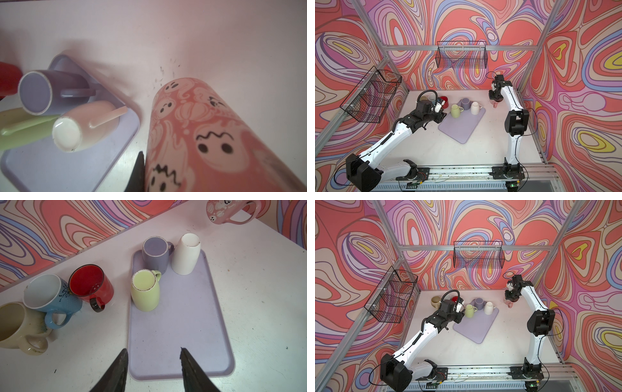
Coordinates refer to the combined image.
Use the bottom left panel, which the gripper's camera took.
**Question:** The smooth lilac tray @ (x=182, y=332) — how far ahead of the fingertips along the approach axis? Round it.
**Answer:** The smooth lilac tray @ (x=182, y=332) is 16 centimeters ahead.

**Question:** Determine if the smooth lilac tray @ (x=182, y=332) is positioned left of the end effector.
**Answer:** Nope

